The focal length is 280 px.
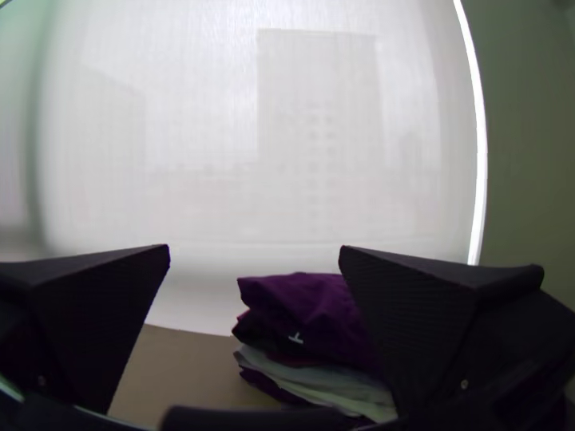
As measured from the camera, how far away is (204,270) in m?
0.66

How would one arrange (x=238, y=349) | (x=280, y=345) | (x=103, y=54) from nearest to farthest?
(x=280, y=345) → (x=238, y=349) → (x=103, y=54)

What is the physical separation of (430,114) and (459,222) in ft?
1.02

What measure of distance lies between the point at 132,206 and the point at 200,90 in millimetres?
342

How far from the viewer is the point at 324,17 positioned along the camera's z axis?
552 mm

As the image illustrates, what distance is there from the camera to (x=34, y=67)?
518 mm

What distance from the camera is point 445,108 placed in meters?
0.61

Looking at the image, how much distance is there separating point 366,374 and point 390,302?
0.31m

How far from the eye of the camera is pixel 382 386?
0.29 m

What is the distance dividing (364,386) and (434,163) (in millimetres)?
563

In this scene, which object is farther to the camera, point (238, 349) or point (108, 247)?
point (108, 247)

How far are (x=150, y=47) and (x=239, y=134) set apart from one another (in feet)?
1.15

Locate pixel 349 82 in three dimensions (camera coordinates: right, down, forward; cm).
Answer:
(15.5, -31.1, 58.9)

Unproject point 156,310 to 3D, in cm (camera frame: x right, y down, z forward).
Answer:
(-35.7, 28.1, 68.0)

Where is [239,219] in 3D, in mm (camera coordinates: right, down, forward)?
(-112, 9, 644)

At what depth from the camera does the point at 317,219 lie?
0.65 meters

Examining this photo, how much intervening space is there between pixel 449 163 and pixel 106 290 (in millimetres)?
772

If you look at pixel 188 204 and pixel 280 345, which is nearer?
pixel 280 345

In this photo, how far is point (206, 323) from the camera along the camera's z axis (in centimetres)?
64.5

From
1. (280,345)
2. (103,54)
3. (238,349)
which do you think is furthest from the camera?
(103,54)

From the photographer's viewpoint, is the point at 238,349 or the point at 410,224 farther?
the point at 410,224

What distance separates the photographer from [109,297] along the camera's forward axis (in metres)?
0.06

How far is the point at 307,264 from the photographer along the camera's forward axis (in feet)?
2.20
